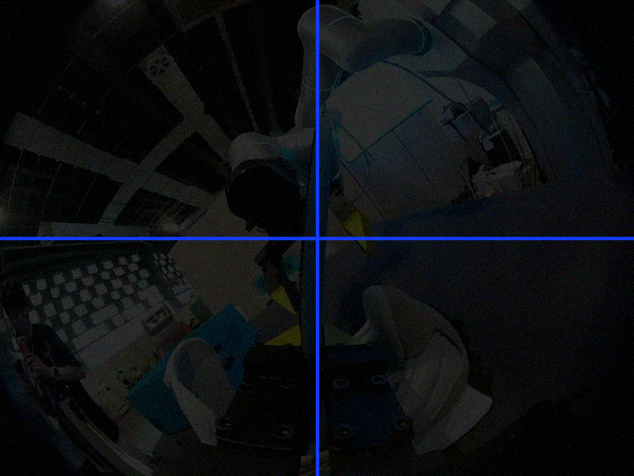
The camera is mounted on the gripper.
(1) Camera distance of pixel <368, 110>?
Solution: 1.56 m
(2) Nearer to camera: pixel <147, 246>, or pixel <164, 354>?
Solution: pixel <164, 354>
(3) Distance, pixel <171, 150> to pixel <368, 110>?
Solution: 5.62 m
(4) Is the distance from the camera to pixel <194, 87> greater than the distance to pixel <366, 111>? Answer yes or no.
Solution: yes
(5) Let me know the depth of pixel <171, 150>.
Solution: 4.51 m
